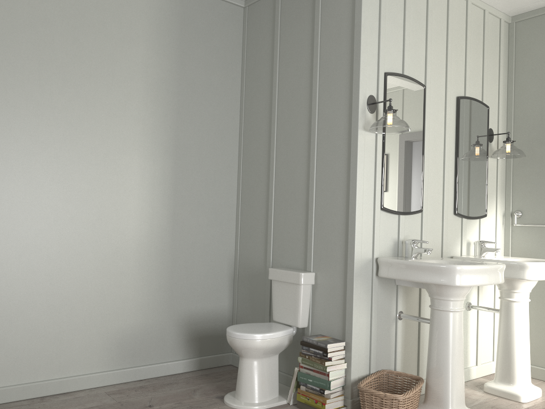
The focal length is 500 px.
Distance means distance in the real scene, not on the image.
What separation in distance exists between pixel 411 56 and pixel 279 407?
2.33m

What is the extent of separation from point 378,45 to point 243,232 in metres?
1.60

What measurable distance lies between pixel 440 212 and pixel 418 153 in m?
0.47

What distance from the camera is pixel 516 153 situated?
12.2 feet

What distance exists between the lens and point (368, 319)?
3016mm

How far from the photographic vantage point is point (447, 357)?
2.86m

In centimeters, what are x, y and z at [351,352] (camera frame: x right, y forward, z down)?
(45, 291, 85)

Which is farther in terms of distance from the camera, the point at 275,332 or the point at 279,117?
the point at 279,117

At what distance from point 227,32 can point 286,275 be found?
1.90 meters

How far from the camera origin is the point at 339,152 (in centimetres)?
308

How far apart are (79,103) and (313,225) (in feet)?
5.41

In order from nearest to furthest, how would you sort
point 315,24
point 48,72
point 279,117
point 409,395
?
point 409,395 < point 48,72 < point 315,24 < point 279,117

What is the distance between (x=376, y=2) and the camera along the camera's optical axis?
3.08 m

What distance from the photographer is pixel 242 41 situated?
12.8 ft

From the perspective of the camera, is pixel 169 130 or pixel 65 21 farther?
pixel 169 130

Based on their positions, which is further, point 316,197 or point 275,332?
point 316,197

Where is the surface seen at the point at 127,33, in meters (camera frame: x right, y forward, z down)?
(-0.96, 3.29, -1.13)

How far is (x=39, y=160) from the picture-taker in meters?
2.92

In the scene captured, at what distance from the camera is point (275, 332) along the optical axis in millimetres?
2994

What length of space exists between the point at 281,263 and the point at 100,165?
1.35m

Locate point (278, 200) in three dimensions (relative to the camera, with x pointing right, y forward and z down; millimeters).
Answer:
(42, 3482, -29)

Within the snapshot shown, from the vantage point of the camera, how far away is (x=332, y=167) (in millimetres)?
3109

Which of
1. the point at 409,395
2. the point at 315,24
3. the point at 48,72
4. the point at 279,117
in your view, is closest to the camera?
the point at 409,395
